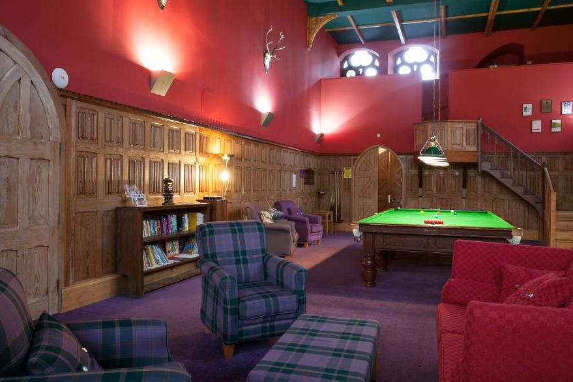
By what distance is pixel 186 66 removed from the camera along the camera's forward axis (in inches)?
261

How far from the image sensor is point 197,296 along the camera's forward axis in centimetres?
523

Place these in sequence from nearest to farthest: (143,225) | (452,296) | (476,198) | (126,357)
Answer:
(126,357) → (452,296) → (143,225) → (476,198)

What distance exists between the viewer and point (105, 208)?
512cm

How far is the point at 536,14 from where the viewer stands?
1185 cm

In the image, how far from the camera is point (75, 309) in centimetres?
464

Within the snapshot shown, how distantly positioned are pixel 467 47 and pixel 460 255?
37.9 feet

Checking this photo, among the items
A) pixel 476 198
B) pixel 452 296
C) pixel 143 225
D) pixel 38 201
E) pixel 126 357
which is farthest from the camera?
pixel 476 198

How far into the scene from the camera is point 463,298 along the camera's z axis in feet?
10.7

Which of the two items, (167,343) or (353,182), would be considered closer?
(167,343)

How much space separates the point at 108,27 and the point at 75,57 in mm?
692

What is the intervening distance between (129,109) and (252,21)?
431cm

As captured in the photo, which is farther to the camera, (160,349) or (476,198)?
(476,198)

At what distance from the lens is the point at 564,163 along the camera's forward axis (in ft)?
36.4

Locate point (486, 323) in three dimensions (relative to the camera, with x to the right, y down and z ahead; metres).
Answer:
(0.76, 0.50, 1.63)

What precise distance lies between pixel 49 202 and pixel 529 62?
41.2 feet

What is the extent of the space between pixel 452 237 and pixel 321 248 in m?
4.10

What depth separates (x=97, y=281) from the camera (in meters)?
4.98

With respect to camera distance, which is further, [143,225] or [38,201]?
[143,225]

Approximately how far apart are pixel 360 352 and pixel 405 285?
3.68m

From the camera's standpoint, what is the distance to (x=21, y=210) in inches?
163

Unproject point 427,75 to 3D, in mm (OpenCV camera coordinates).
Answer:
(4417, -3591, 13341)

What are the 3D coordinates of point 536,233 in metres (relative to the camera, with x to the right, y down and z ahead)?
(6.48, 1.11, 11.10)
